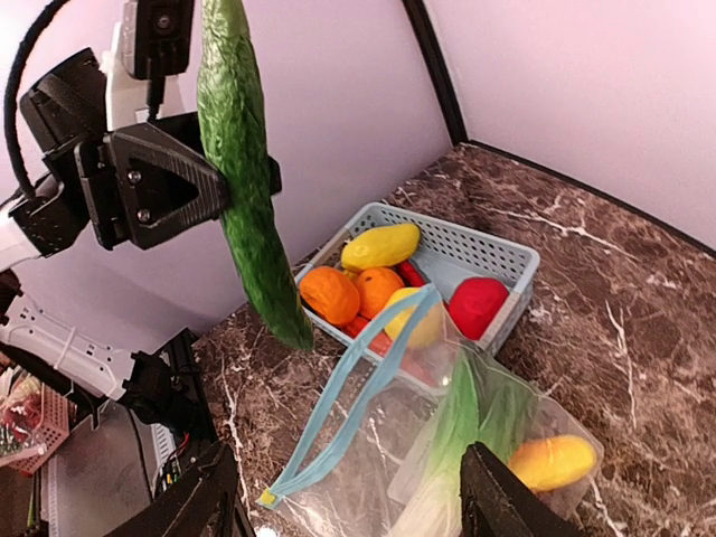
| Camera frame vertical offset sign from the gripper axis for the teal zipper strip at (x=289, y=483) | Down. |
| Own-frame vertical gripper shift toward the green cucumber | Up. |
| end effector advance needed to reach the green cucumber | 8.4 centimeters. |
